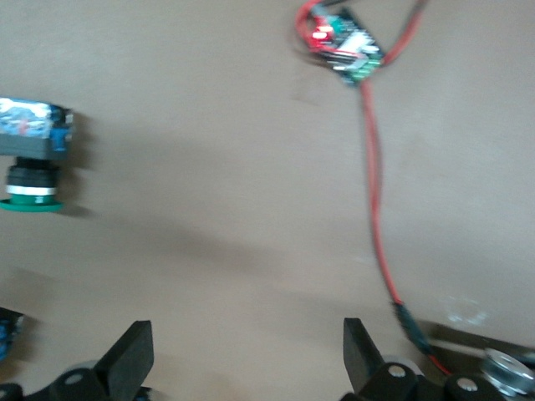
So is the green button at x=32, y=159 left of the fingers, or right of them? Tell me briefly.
With respect to the fingers, the green button at x=32, y=159 is located on the left.
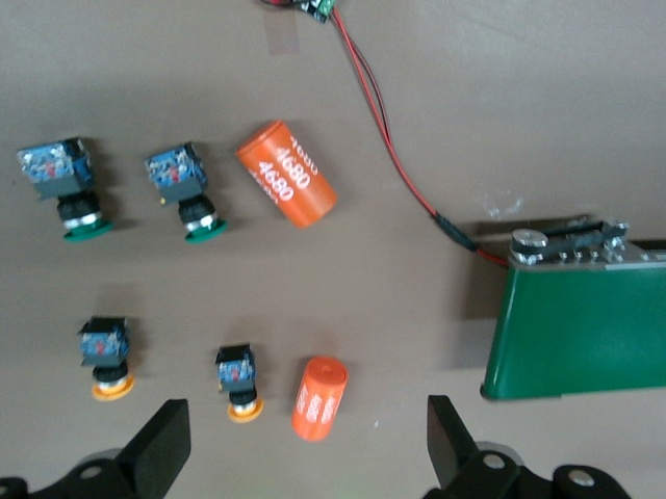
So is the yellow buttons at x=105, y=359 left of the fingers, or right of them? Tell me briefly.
With respect to the fingers, the yellow buttons at x=105, y=359 is located on the left.
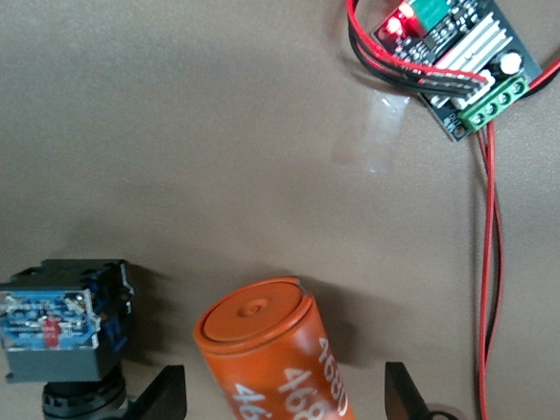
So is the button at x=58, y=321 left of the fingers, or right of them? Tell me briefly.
With respect to the fingers, the button at x=58, y=321 is located on the left.
